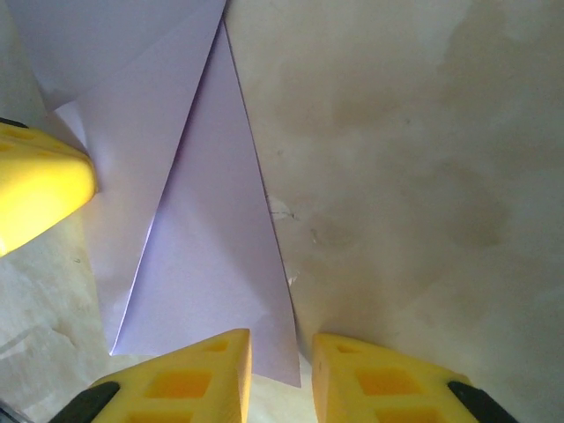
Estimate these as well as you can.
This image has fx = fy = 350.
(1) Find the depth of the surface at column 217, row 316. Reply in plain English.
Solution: Roughly 111mm.
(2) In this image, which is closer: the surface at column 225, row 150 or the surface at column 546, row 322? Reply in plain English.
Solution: Closer: the surface at column 546, row 322
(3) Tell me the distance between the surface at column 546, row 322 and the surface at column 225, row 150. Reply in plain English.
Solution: approx 80mm
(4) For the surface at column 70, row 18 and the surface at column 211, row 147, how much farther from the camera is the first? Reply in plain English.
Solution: Depth difference is 23mm.
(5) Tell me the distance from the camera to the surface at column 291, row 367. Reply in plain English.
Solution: The depth is 99mm.
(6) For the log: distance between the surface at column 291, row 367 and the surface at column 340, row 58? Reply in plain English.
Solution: Just about 81mm.
